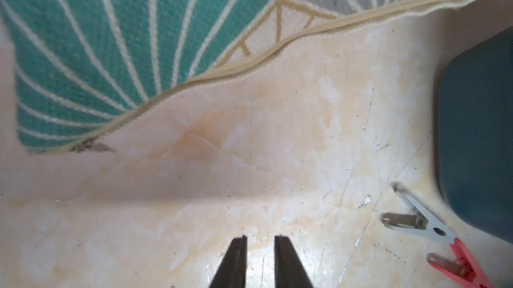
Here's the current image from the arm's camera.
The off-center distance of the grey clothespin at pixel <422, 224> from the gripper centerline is 13.4 cm to the right.
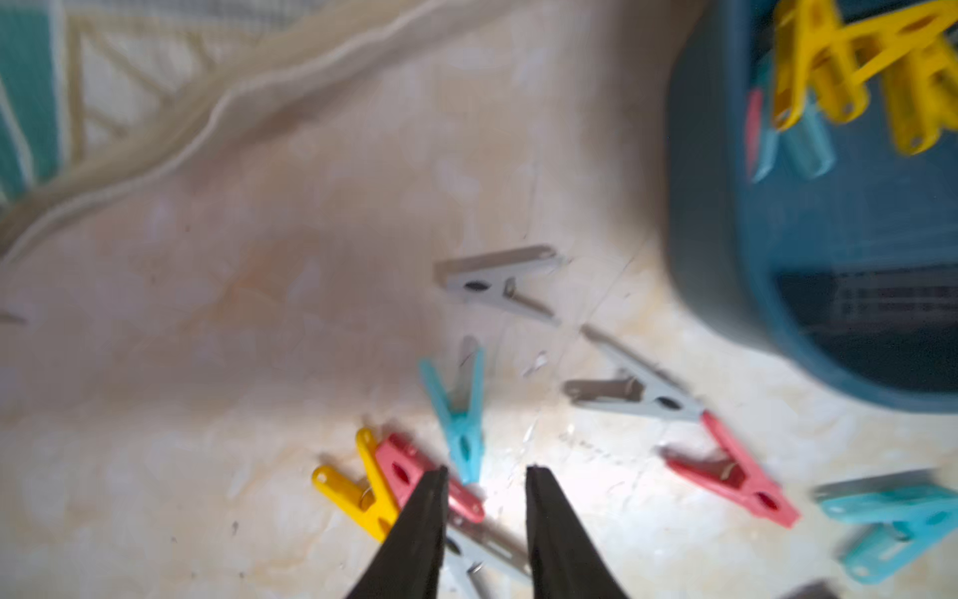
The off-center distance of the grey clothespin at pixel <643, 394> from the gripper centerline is 7.0 cm to the right.
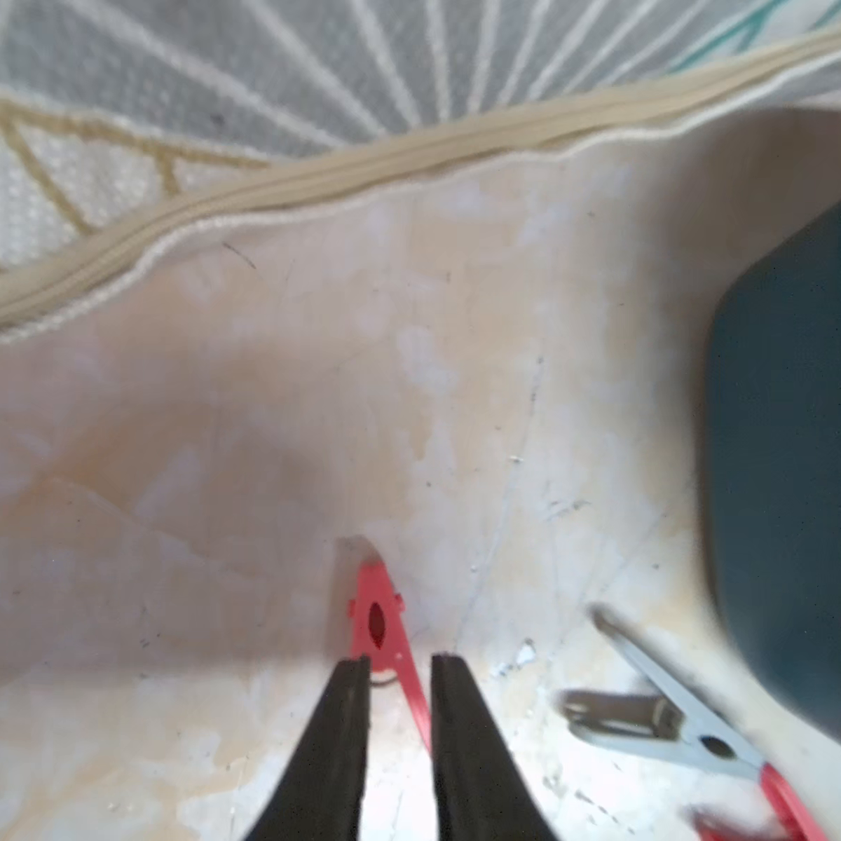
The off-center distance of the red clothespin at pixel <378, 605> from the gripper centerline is 0.5 cm to the left.
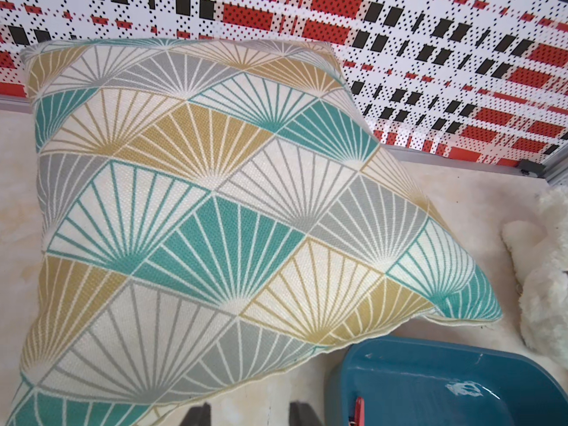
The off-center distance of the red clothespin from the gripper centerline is 11.1 cm to the right.
